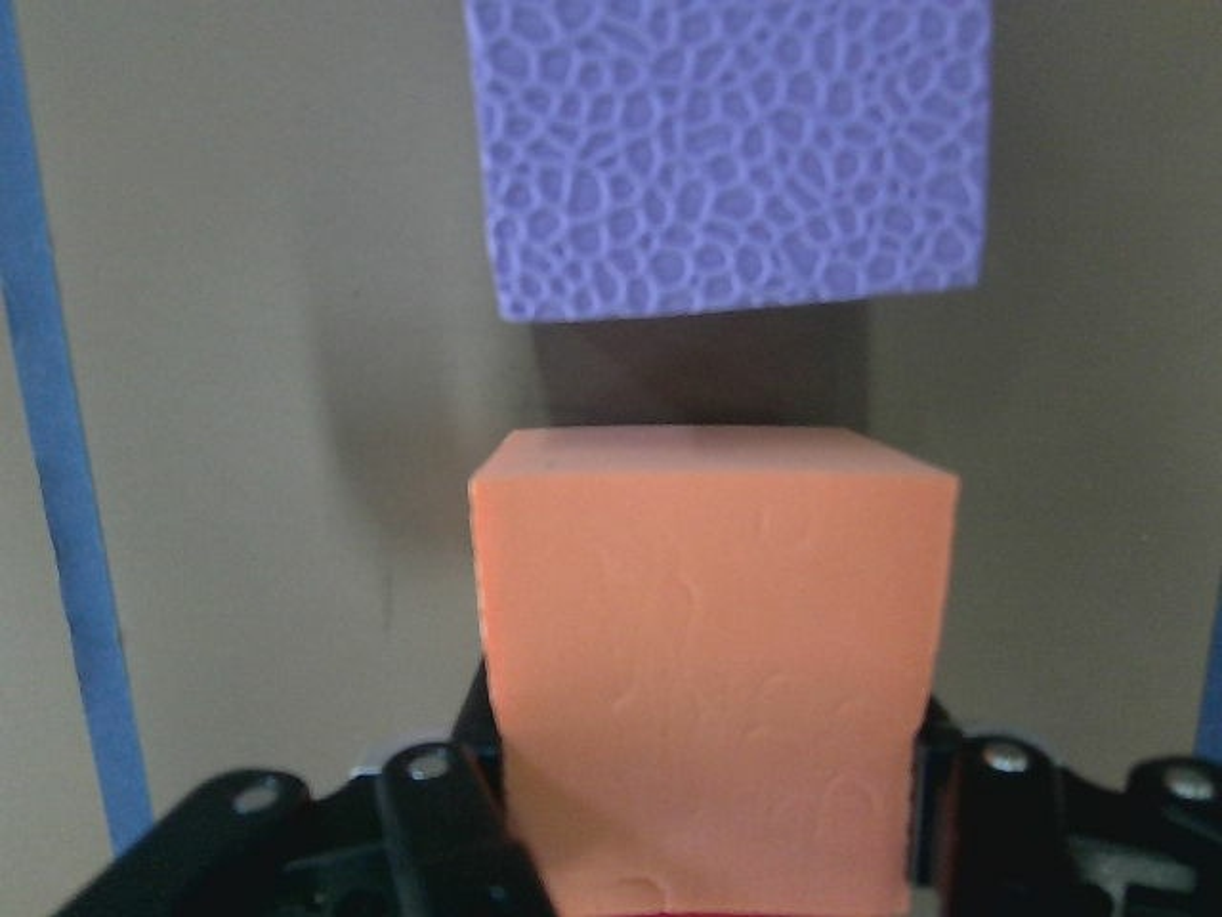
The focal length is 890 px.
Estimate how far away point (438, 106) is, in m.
0.156
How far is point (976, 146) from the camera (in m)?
0.103
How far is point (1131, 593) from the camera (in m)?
0.190
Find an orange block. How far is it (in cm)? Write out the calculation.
Pixel: (711, 600)
Edge pixels: (489, 671), (930, 671)
Size in pixels = 930 - 489 = 441 px
Physical size ≈ 5.9 cm
Distance from the camera = focal length * physical size / size in pixels = 890 * 5.9 / 441 = 11.9 cm
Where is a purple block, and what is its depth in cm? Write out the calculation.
Pixel: (690, 153)
Edge pixels: (484, 160), (986, 160)
Size in pixels = 986 - 484 = 502 px
Physical size ≈ 5.8 cm
Distance from the camera = focal length * physical size / size in pixels = 890 * 5.8 / 502 = 10.3 cm
